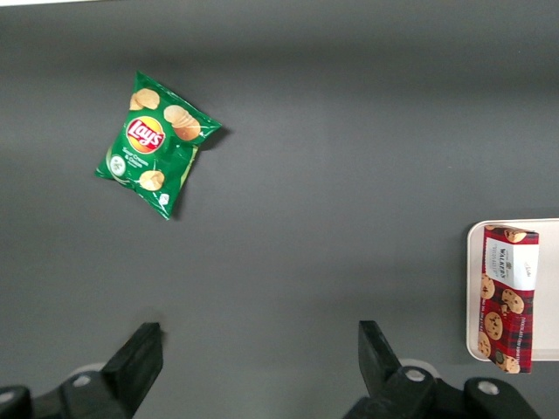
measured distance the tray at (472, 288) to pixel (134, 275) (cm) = 63.9
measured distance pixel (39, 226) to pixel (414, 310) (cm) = 74.7
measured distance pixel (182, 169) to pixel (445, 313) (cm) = 55.4
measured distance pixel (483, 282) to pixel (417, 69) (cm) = 39.6
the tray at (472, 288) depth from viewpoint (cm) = 61.6
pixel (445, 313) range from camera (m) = 0.630
